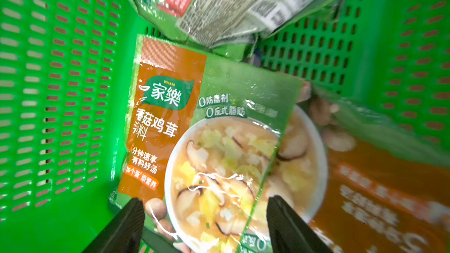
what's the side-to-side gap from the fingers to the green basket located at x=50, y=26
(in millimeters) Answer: 104 left
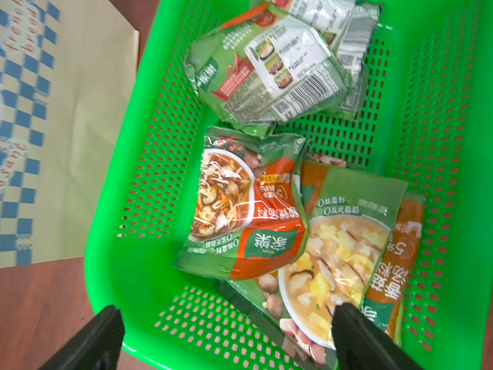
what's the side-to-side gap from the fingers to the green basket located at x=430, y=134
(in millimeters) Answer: 158 right
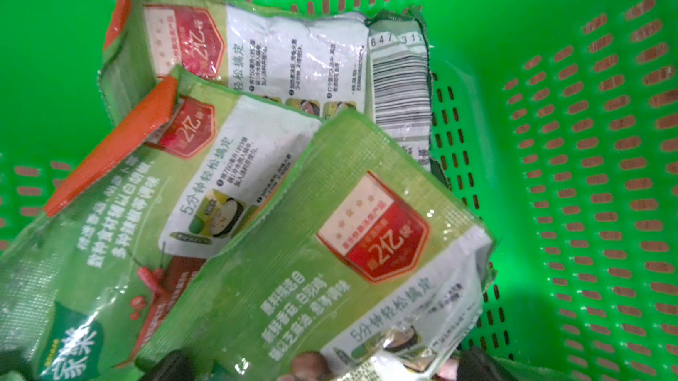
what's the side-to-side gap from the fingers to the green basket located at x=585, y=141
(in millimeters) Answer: 109 right
